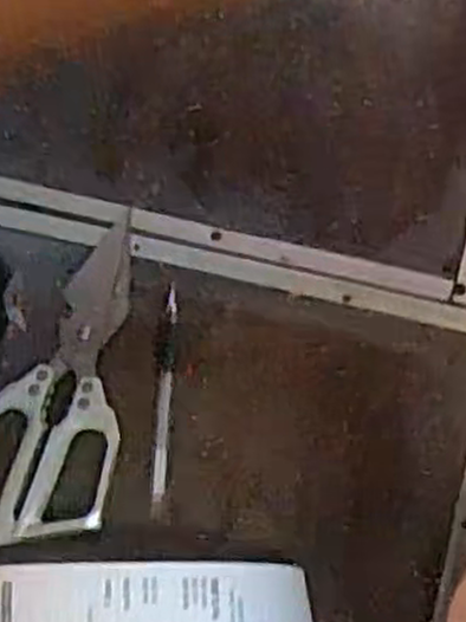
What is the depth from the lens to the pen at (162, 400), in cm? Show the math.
Edges: (171, 283), (156, 517)
Physical size parallel to the image plane ≈ 12.8 cm
Apparent size = √((171 - 156)² + (517 - 283)²) = 234 px
Focal length ≈ 910 px
Depth = focal length × physical size / apparent size = 910 × 12.8 / 234 = 49.8 cm
